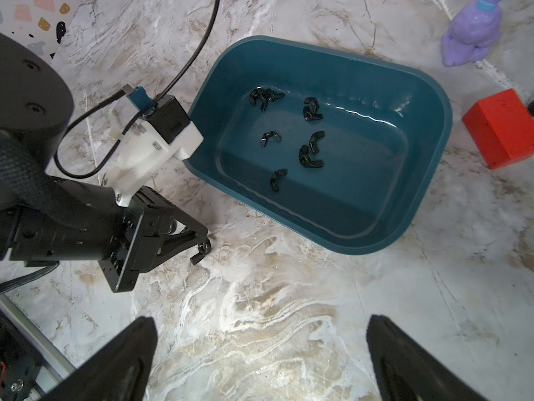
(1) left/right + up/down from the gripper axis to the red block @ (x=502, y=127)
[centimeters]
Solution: Right: 20.9 centimeters, up: 5.2 centimeters.
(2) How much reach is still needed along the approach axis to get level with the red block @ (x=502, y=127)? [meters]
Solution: Around 0.142 meters.
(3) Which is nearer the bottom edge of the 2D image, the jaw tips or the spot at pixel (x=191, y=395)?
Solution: The spot at pixel (x=191, y=395).
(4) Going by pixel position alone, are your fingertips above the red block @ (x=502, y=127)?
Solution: No.
